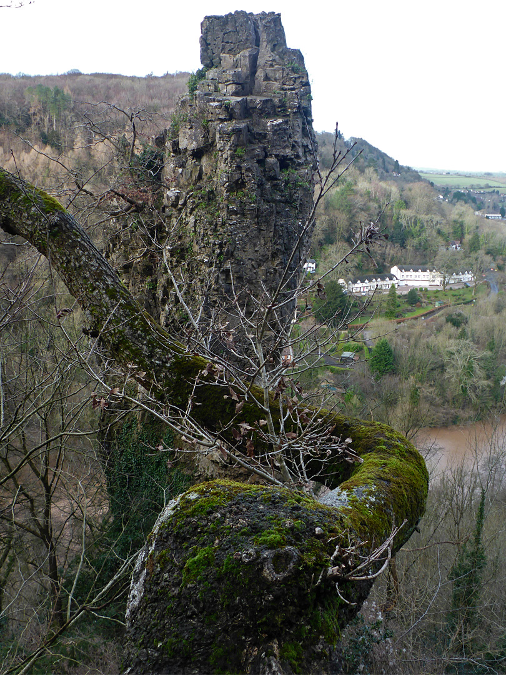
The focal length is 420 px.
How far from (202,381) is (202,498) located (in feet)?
5.63

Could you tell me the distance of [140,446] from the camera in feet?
24.2

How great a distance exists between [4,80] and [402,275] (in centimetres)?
4509

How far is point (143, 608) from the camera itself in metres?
1.84

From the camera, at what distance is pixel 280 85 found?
1173 centimetres

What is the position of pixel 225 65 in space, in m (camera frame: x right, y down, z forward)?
(-0.78, -7.62, 11.75)

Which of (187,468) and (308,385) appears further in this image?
(308,385)

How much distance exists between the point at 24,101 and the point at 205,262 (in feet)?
105

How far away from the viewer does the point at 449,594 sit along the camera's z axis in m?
10.8

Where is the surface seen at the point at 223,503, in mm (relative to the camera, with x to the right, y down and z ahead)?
(-145, 809, 2047)

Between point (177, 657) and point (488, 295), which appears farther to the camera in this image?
point (488, 295)

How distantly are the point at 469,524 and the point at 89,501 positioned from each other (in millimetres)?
12200

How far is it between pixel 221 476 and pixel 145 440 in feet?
5.89

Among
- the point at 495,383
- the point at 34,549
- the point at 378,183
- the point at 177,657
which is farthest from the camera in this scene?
the point at 378,183

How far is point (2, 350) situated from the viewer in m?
5.90

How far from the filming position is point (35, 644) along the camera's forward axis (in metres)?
6.49

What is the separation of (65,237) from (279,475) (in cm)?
397

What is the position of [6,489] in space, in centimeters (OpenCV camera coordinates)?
(-372, 229, 633)

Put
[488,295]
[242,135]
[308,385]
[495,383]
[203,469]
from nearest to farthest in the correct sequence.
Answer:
[203,469] < [242,135] < [308,385] < [495,383] < [488,295]

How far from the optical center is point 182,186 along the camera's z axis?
11312 millimetres

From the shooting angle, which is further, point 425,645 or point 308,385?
point 308,385

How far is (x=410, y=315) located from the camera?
35.5 meters

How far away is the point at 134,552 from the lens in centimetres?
743
